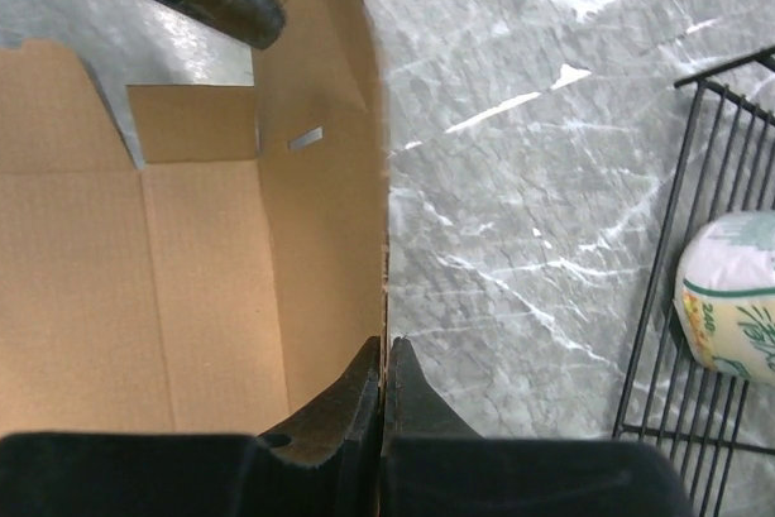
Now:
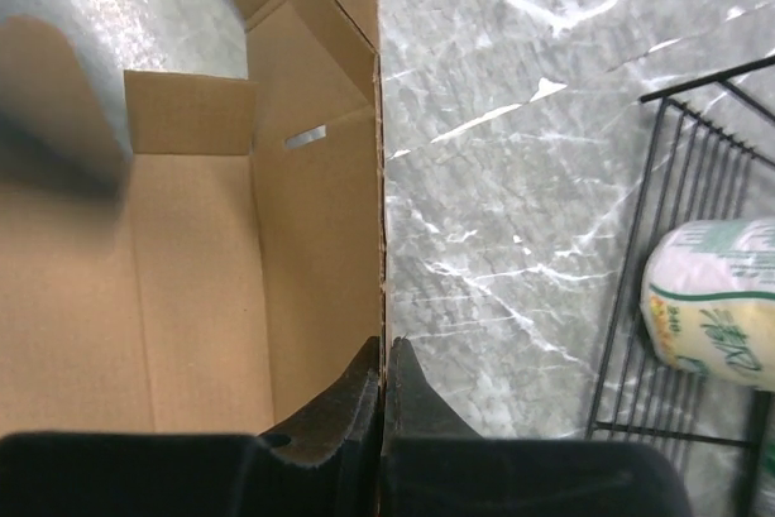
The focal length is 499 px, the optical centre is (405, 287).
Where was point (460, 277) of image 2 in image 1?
[475, 271]
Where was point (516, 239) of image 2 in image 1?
[536, 232]
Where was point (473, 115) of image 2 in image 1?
[489, 105]
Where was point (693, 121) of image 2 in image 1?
[736, 106]
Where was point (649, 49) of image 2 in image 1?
[686, 30]
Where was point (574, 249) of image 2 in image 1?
[601, 243]
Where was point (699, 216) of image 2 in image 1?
[743, 207]
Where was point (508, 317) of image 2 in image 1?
[527, 313]
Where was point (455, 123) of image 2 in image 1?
[470, 113]
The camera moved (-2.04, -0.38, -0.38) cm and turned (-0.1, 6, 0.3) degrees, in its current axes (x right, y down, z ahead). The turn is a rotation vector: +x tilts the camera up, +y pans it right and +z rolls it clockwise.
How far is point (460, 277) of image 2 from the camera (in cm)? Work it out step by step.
Match in image 1: (475, 271)
Lens distortion: small
With the camera's turn undone = (475, 271) rotated by (0.1, -6, -0.3) degrees = (422, 270)
Shift in x = 422 - 460 = -38 px
Pixels from centre = 422 - 405 = 17 px
Depth = (focal length × move right - pixels from centre × move ahead) / shift = (499 × (-2.04) - 17 × (-0.38)) / (-38) = (-1017.96 - (-6.46)) / (-38) = -1011.5 / (-38) = 26.6 cm
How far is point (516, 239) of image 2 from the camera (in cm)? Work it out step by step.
Match in image 1: (536, 232)
Lens distortion: small
With the camera's turn undone = (536, 232) rotated by (0.1, -6, -0.3) degrees = (481, 232)
Shift in x = 481 - 516 = -35 px
Pixels from centre = 481 - 405 = 76 px
Depth = (focal length × move right - pixels from centre × move ahead) / shift = (499 × (-2.04) - 76 × (-0.38)) / (-35) = (-1017.96 - (-28.88)) / (-35) = -989.08 / (-35) = 28.3 cm
